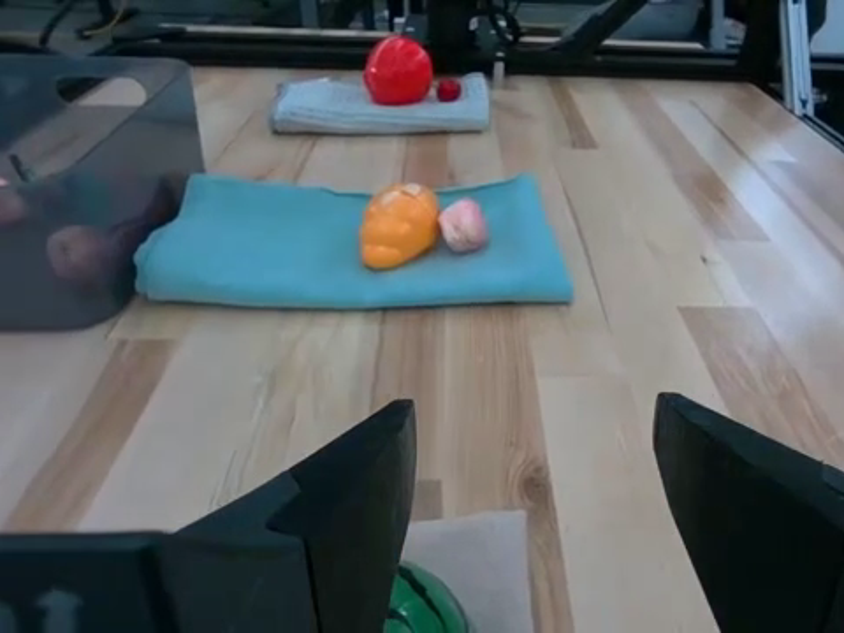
width across the orange toy fruit at x=401, y=211 (cm): 4.4
the orange toy fruit at x=401, y=211 depth (from camera) (cm): 32.4
